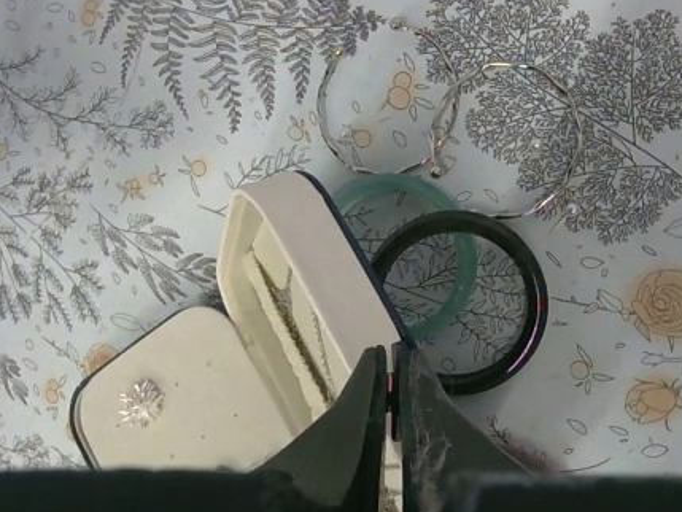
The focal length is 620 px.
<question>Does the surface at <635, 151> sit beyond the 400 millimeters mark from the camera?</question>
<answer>No</answer>
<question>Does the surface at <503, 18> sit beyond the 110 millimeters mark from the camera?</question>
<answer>Yes</answer>
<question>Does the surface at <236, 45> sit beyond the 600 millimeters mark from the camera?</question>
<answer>No</answer>
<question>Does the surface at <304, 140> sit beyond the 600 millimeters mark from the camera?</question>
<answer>No</answer>
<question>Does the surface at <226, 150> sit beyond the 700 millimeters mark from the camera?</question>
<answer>No</answer>
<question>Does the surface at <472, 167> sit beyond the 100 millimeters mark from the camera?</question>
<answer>Yes</answer>
